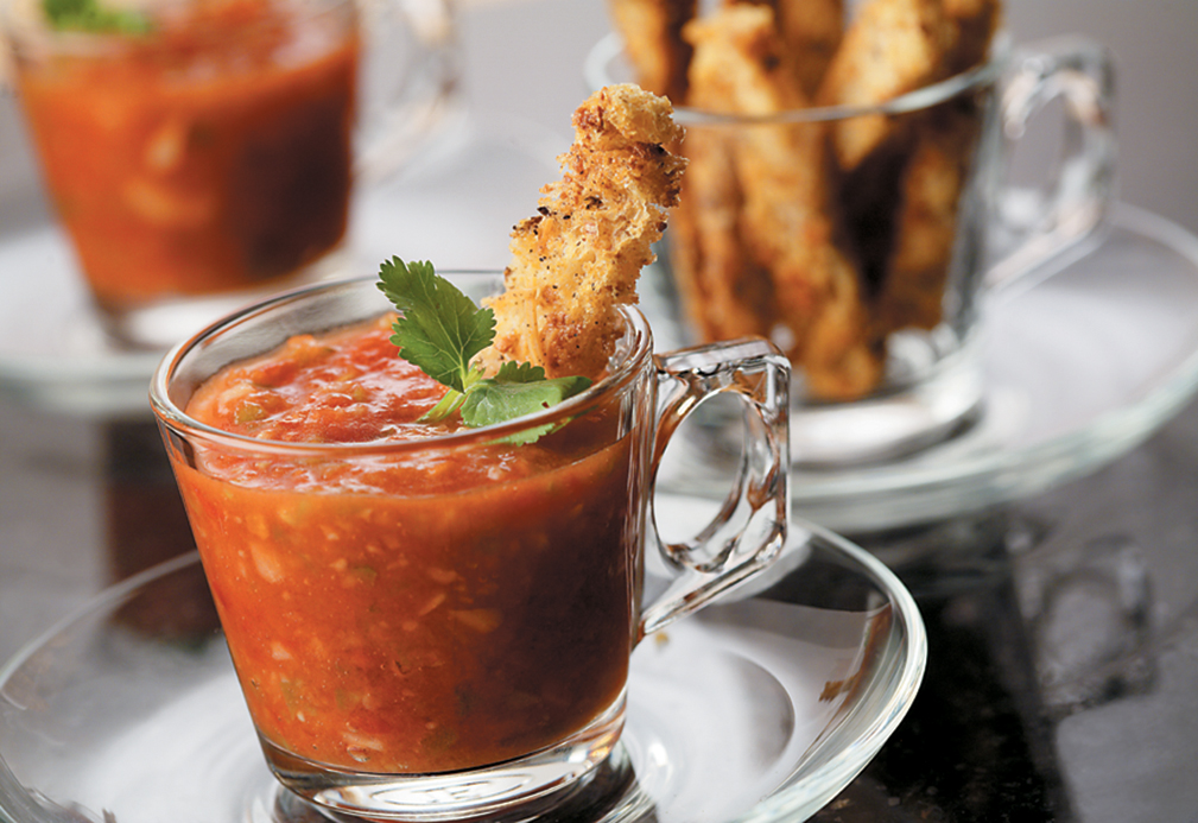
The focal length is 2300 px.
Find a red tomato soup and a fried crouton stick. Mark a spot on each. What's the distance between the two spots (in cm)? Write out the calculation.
Red tomato soup: at (412, 563), depth ≈ 29.0 cm
Fried crouton stick: at (589, 236), depth ≈ 30.2 cm
Gap in the image plane ≈ 4.8 cm
Depth gap = 30.2 - 29.0 = 1.2 cm
Distance = sqrt(gap in the image plane^2 + depth gap^2) = sqrt(4.8^2 + 1.2^2) = 4.9 cm
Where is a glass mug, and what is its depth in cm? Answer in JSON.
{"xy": [899, 234], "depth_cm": 40.4}
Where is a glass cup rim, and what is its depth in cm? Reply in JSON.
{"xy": [455, 438], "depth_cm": 28.3}
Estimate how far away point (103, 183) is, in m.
0.477
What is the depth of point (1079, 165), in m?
0.433
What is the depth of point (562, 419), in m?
0.289
